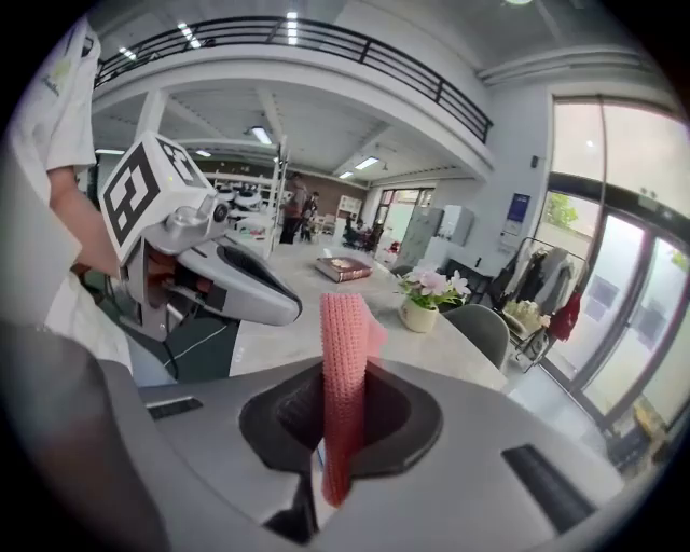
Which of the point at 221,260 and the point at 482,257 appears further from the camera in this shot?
the point at 482,257

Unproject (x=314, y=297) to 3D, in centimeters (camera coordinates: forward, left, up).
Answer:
(50.6, 10.8, -7.3)

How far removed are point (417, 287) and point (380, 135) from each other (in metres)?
3.091

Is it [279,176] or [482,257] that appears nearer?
[279,176]

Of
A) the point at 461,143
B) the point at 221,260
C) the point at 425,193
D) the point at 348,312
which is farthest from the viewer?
the point at 425,193

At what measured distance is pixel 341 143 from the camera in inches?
130.90

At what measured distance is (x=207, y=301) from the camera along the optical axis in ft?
0.306

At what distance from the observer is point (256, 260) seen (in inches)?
6.03

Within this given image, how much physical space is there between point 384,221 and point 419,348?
5197 mm

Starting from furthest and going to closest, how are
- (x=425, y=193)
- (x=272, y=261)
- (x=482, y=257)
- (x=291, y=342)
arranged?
(x=425, y=193) > (x=482, y=257) > (x=272, y=261) > (x=291, y=342)

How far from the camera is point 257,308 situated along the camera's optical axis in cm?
11.4

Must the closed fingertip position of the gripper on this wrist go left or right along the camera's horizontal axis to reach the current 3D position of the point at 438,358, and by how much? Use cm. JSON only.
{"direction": "right", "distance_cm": 24.2}

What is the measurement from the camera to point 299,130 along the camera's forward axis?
9.464ft

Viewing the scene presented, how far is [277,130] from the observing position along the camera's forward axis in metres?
2.715

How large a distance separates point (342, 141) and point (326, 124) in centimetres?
74.1

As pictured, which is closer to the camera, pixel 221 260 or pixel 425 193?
pixel 221 260

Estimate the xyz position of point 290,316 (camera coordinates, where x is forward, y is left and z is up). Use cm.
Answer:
(13.2, 4.9, -3.6)

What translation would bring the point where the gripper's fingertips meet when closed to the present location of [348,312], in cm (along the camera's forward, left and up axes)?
(-2.3, -0.7, 3.3)

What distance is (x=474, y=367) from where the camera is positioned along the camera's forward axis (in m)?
0.346

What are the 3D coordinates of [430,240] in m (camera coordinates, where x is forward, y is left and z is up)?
(2.981, -1.633, 0.657)

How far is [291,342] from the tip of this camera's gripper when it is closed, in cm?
25.7

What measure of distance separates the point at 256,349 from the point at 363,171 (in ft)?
18.591

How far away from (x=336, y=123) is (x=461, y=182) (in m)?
2.826

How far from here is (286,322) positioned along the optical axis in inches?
5.22

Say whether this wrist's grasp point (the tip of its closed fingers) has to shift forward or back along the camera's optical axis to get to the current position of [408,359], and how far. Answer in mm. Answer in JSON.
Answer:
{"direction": "forward", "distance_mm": 241}

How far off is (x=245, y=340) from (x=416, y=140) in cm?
370.5

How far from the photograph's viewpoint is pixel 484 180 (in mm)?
2234
